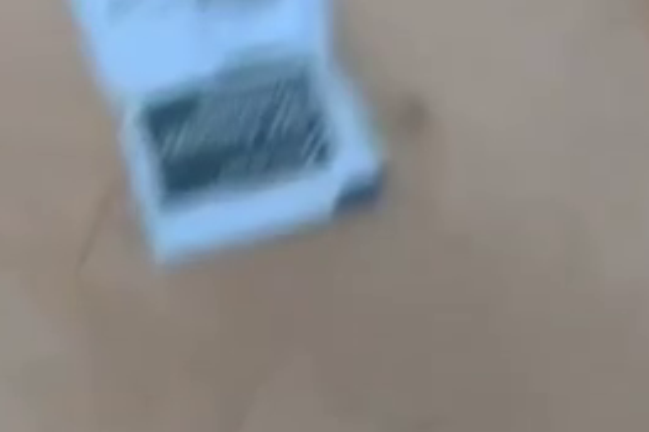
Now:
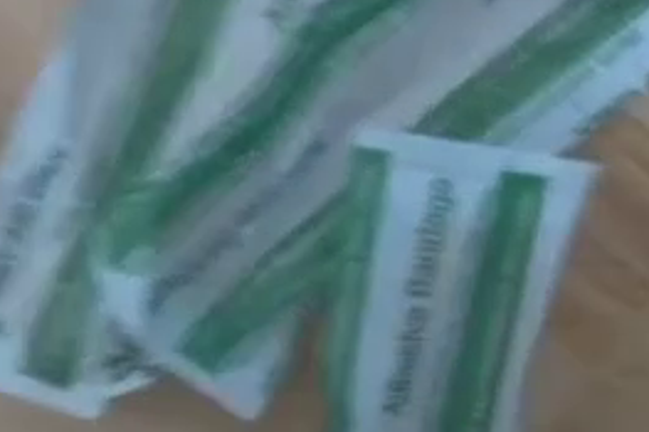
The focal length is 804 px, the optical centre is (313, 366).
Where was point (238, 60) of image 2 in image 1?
out of view
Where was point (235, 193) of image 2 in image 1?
out of view
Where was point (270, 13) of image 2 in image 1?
out of view
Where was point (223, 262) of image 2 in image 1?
out of view
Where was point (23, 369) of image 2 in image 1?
out of view
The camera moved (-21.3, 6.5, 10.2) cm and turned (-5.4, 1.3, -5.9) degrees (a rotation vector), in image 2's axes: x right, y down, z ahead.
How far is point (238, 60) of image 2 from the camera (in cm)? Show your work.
Match in image 1: out of view, so can't triangulate
Depth ≈ 9.0 cm
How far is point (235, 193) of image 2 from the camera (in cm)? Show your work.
Match in image 1: out of view, so can't triangulate
Depth ≈ 9.5 cm
